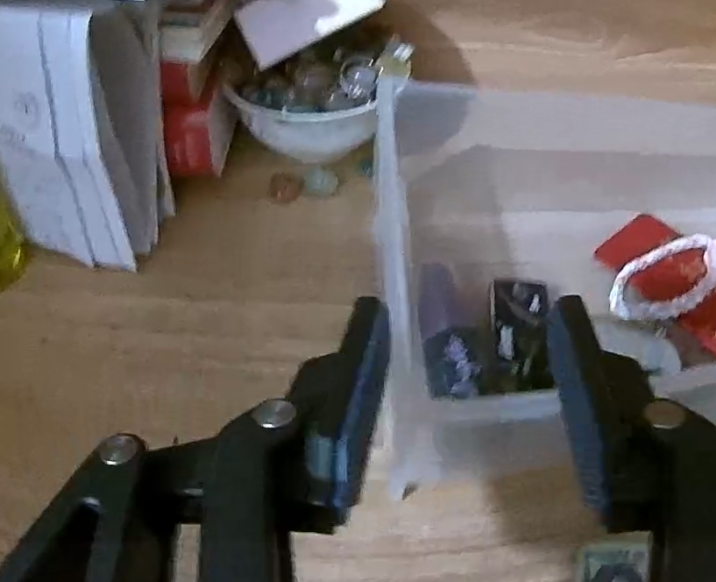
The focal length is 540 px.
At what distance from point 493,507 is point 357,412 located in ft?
0.415

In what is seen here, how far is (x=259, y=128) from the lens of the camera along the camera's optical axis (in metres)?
0.274

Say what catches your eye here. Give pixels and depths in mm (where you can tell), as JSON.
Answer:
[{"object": "clear plastic bin", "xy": [402, 242]}, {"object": "small packet", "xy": [613, 579], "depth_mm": 155}]

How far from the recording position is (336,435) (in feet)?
0.273

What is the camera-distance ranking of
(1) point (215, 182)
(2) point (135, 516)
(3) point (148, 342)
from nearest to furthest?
(2) point (135, 516) < (3) point (148, 342) < (1) point (215, 182)

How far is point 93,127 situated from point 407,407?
0.157 m

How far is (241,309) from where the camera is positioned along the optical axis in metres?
0.248

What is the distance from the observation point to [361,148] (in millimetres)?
311

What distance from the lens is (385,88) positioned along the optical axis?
22.4 cm

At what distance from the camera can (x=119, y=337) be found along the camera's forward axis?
0.771 feet

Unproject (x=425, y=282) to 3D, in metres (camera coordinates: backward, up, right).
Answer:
(-0.230, 0.004, 0.029)

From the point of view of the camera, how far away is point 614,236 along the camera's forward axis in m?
0.267

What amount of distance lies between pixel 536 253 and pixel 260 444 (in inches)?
8.70

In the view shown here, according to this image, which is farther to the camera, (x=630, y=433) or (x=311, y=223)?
(x=311, y=223)

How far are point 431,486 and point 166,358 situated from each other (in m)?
0.123

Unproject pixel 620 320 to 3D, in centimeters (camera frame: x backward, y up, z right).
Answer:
(-23.4, -1.8, 12.2)

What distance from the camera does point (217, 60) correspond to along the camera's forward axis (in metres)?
0.262

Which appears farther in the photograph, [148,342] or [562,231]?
[562,231]
